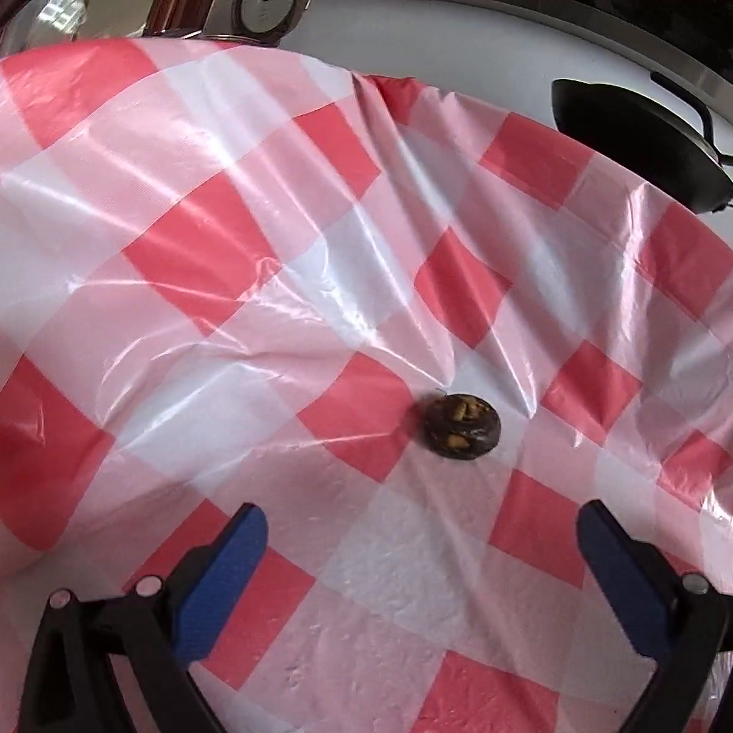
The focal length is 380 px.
Query: 0.06 m: is the dark brown fruit at pixel (463, 427) wider than that? True or false?
Result: False
Query: Judging from the image, how far is the plastic cloth at pixel (213, 270) from the dark brown fruit at pixel (463, 427)?
Result: 0.141 m
